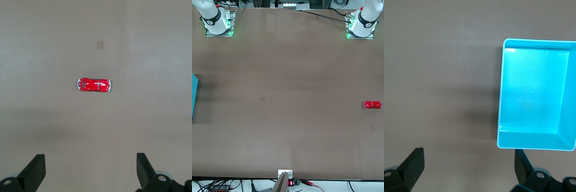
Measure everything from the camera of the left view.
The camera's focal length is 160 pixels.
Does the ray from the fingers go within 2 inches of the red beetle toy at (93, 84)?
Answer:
No
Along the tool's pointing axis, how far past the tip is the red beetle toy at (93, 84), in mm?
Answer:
About 382 millimetres
